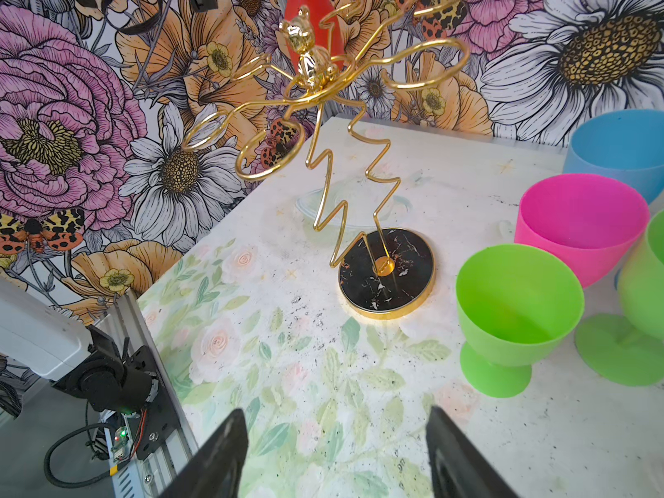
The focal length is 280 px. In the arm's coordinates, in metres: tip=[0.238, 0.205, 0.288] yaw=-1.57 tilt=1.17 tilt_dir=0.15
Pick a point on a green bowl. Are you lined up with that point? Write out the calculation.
Green bowl: pixel (519, 291)
Going straight down, the gripper lands at: (420, 475)
Offset right in the image: about 0.126 m
Offset up in the image: about 0.121 m
Image right, in the arm's axes = (cos(yaw), sin(yaw)) = (cos(-1.57), sin(-1.57)) = (0.001, -1.000)
Image up, in the arm's axes = (-sin(yaw), cos(yaw)) = (1.000, 0.001)
Move = offset right * image right + offset up * image up = 0.126 * (0.001, -1.000) + 0.121 * (1.000, 0.001) = (0.121, -0.126) m
Goal = tip + move = (0.238, 0.205) + (0.121, -0.126) = (0.359, 0.079) m
Distance to move = sqrt(0.121^2 + (-0.126)^2) = 0.175 m
Lined up (within 0.02 m)? 0.175 >= 0.02, so no
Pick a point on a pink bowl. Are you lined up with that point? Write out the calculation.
Pink bowl: pixel (582, 215)
Going straight down, the gripper lands at: (420, 475)
Offset right in the image: about 0.200 m
Offset up in the image: about 0.178 m
Image right, in the arm's axes = (cos(yaw), sin(yaw)) = (cos(-1.57), sin(-1.57)) = (0.001, -1.000)
Image up, in the arm's axes = (-sin(yaw), cos(yaw)) = (1.000, 0.001)
Move = offset right * image right + offset up * image up = 0.200 * (0.001, -1.000) + 0.178 * (1.000, 0.001) = (0.178, -0.200) m
Goal = tip + move = (0.238, 0.205) + (0.178, -0.200) = (0.416, 0.005) m
Distance to move = sqrt(0.178^2 + (-0.200)^2) = 0.268 m
Lined up (within 0.02 m)? 0.268 >= 0.02, so no
